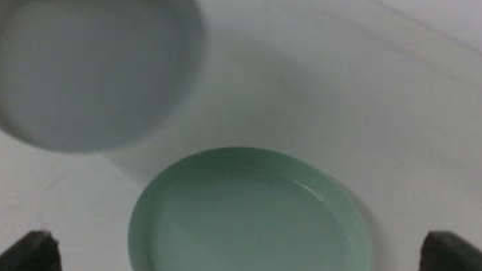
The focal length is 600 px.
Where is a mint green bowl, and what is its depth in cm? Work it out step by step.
Position in the image: (252, 250)
Endpoints: (129, 249), (370, 249)
Size in the image = 370 - 129 = 241 px
True size ~ 17.9 cm
Depth = focal length * true size / size in the image = 600 * 17.9 / 241 = 44.6 cm
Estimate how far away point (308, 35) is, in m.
0.681
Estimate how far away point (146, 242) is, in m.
0.463
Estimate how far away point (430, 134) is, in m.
0.567
